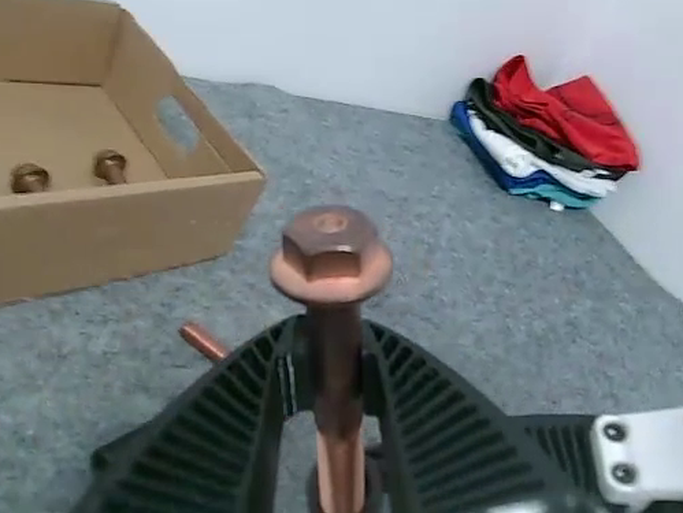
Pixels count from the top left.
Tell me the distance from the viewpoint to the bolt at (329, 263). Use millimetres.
103 millimetres
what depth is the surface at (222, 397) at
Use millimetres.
103 millimetres
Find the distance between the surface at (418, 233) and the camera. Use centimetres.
52.8 centimetres
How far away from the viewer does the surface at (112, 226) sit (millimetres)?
310 millimetres
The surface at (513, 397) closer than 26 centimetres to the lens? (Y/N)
N
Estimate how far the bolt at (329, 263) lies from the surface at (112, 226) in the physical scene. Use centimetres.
23.6 centimetres
